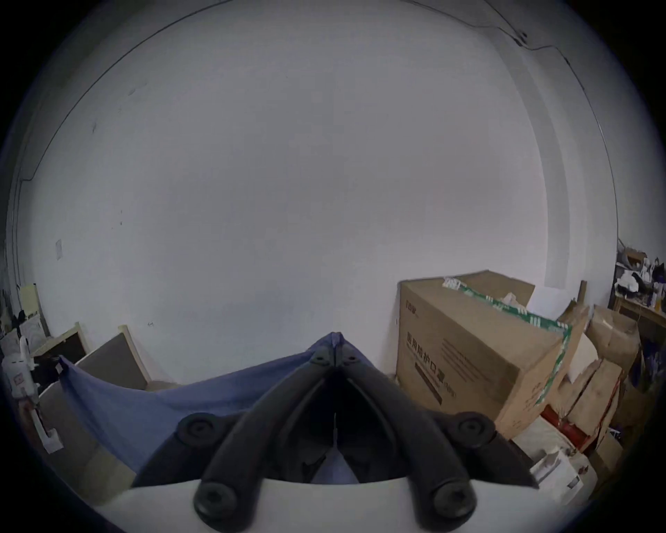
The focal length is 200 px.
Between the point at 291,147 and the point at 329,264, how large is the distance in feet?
1.551

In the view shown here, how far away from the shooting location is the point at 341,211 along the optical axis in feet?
2.350

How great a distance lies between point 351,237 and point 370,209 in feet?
0.435

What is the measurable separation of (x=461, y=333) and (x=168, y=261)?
1102 mm

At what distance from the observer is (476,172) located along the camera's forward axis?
72.1 cm

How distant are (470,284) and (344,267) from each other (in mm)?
550

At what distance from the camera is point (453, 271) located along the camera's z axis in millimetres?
816

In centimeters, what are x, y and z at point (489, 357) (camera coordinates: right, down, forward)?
(32.9, 19.0, 30.0)

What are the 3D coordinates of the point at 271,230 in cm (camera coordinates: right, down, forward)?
(-22.8, -13.7, 70.5)

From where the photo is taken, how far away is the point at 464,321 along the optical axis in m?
0.430

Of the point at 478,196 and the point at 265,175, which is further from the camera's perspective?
the point at 478,196

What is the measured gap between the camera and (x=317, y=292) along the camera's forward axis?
0.773 metres

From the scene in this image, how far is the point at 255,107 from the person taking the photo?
58.4cm

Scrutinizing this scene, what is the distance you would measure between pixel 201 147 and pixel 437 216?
41.13 inches

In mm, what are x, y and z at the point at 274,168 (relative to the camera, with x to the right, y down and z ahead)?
(-217, -365, 656)

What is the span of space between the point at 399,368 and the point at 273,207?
35.79 inches

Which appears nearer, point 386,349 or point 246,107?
point 246,107

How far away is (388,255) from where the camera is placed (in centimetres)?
77.1

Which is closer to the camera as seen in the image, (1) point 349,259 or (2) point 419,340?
(2) point 419,340

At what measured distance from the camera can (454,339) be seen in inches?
17.09

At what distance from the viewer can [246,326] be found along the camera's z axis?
0.769 metres
